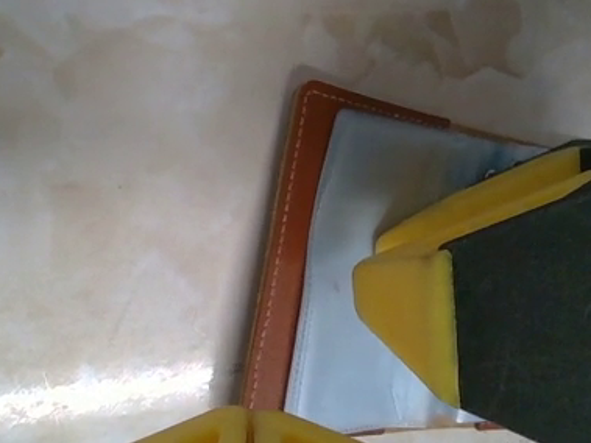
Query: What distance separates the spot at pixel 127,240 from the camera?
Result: ~156 mm
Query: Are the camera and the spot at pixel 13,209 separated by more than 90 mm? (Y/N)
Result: Y
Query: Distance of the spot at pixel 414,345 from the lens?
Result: ~145 mm
